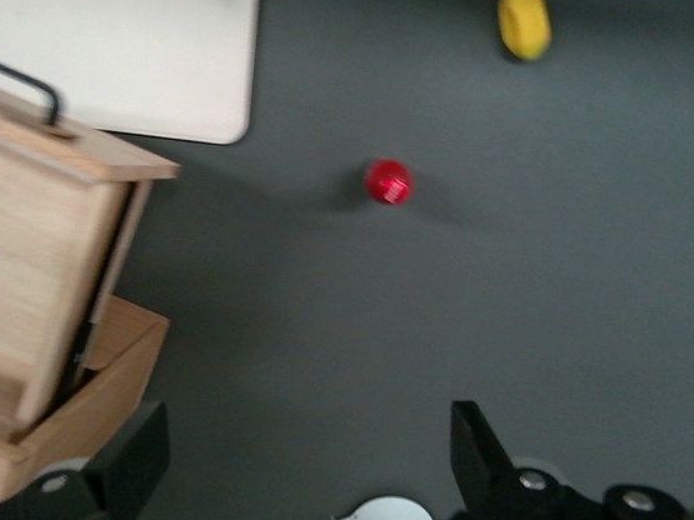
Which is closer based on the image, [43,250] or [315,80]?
[43,250]

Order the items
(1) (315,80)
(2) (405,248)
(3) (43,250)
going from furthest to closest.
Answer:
(2) (405,248) → (1) (315,80) → (3) (43,250)

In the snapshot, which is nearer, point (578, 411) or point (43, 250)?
point (43, 250)

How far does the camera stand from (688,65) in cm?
60.9

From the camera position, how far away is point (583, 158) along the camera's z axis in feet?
2.08

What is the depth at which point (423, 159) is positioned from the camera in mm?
633

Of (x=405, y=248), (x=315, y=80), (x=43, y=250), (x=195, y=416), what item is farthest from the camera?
(x=195, y=416)

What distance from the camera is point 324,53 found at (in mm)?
598

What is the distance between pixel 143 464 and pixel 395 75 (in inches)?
22.56

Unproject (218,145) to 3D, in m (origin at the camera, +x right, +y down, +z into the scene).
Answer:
(-0.171, -0.152, 0.630)

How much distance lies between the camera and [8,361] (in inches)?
16.72

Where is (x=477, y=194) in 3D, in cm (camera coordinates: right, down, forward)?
(17.3, -8.8, 64.5)

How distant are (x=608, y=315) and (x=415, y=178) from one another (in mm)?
340

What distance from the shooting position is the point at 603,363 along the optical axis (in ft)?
2.32

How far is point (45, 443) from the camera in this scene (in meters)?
0.39

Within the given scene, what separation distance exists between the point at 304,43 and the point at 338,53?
44 mm

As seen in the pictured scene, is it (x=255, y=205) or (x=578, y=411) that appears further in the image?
(x=578, y=411)

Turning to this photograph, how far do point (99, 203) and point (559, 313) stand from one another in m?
0.60

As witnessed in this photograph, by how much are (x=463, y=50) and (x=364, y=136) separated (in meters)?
0.16

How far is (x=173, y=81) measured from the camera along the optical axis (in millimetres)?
621

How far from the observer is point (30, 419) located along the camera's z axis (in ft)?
1.31

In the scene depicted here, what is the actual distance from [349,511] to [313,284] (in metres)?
0.38

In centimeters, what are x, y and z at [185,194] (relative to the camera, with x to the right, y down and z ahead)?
(-21.8, -8.9, 64.2)
